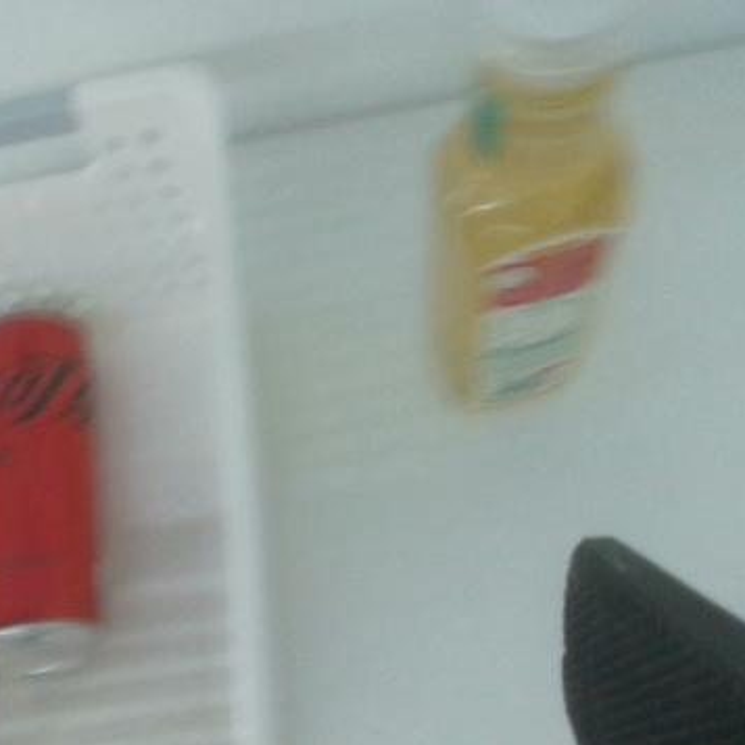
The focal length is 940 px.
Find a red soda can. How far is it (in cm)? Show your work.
Pixel: (30, 508)
Endpoints: (33, 314), (33, 673)
Apparent size = 673 - 314 = 359 px
Actual size: about 15.3 cm
Depth = focal length * actual size / apparent size = 940 * 15.3 / 359 = 40.1 cm
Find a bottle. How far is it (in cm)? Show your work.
Pixel: (531, 157)
Endpoints: (439, 203), (627, 203)
Apparent size = 627 - 439 = 188 px
Actual size: about 5.9 cm
Depth = focal length * actual size / apparent size = 940 * 5.9 / 188 = 29.5 cm
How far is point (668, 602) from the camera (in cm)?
9.7
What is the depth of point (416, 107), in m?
0.496
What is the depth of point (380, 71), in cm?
49.4
